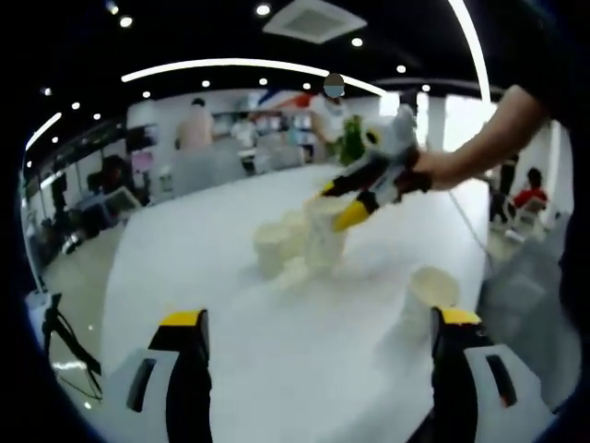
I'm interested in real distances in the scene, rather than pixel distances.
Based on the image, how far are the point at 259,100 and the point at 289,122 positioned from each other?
122.0cm

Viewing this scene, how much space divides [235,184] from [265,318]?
3.039ft

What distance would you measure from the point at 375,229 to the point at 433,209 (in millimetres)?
335

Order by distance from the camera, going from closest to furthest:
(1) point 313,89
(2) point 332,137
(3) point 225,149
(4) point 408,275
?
(4) point 408,275 → (3) point 225,149 → (2) point 332,137 → (1) point 313,89

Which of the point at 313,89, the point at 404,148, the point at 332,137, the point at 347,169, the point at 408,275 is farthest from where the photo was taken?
the point at 313,89

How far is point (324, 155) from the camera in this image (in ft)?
4.932

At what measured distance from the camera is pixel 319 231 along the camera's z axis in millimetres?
277

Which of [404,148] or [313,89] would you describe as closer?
[404,148]

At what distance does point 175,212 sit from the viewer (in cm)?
67.3

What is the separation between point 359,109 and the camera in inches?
217.40

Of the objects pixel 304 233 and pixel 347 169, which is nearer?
pixel 347 169

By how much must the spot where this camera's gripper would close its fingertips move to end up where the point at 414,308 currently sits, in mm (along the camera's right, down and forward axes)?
(117, 43, 68)

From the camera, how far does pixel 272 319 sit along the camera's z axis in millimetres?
271

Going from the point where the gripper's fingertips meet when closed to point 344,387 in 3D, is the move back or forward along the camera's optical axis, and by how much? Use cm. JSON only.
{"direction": "forward", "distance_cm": 5.1}

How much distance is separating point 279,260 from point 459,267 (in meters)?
0.396

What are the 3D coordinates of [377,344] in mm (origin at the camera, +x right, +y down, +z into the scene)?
(86, 162, 226)

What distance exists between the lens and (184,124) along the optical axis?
1755mm

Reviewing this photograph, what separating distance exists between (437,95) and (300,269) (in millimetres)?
5879

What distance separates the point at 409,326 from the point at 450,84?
5.378 meters

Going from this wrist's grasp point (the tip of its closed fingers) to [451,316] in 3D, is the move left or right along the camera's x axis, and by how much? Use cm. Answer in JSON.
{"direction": "right", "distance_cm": 7.8}

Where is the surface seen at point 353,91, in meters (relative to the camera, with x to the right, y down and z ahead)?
(1.292, -4.534, 5.383)

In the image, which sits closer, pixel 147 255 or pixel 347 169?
pixel 347 169

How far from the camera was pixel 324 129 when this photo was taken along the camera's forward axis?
1.439 meters

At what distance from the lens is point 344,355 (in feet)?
0.708

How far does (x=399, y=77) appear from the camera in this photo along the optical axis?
11.746 ft

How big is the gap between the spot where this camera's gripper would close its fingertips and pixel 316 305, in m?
0.190

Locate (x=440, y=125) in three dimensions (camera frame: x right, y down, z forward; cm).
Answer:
(332.8, -270.9, 392.9)
